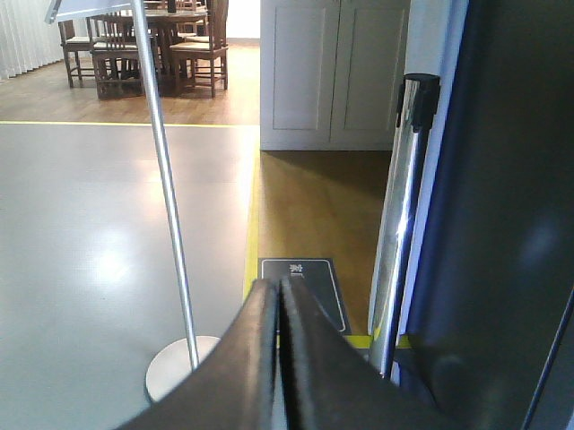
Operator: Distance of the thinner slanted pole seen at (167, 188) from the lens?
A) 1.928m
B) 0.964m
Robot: B)
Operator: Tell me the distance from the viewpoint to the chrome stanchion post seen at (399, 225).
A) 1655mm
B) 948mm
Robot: B)
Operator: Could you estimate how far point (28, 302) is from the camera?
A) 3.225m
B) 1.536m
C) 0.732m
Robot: B)
